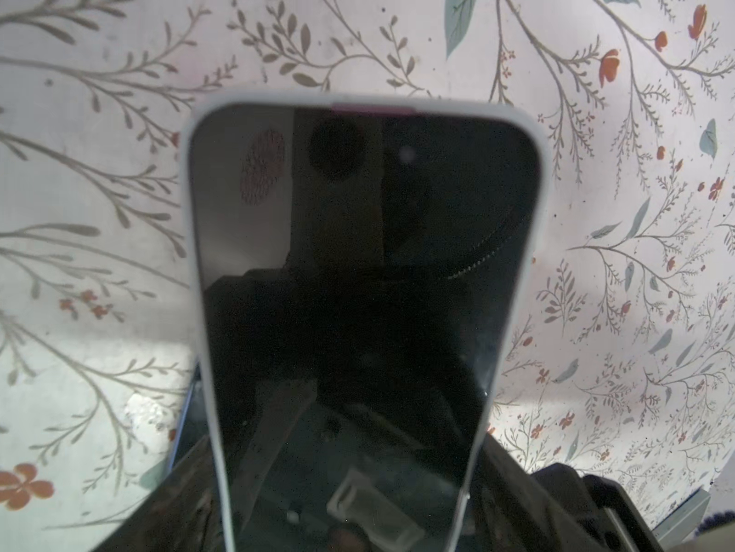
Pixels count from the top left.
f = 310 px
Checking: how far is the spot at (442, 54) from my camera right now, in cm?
It's about 12.4 cm away.
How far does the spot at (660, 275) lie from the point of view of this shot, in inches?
The depth is 10.2 in.
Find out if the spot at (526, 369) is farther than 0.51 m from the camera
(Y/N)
N
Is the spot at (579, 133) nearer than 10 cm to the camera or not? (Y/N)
N
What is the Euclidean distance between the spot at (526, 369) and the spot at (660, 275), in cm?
About 14.1 cm apart.
